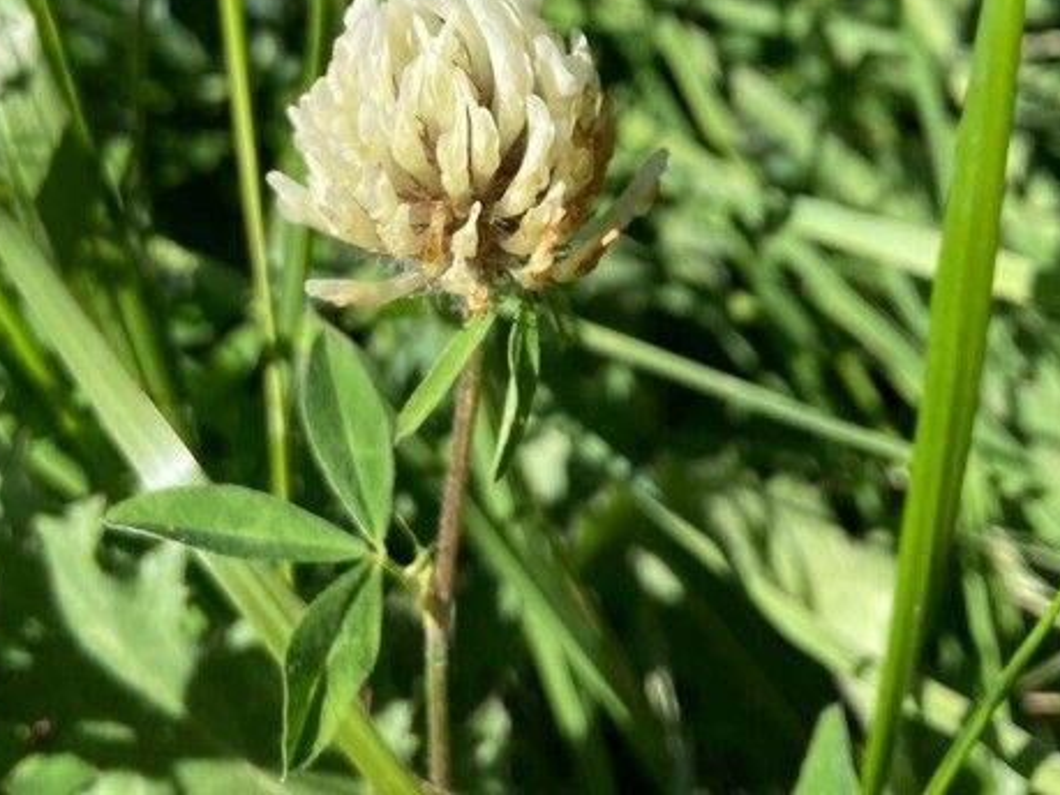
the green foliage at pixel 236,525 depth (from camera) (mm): 187
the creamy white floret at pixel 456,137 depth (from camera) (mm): 180
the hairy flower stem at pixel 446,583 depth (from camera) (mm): 194
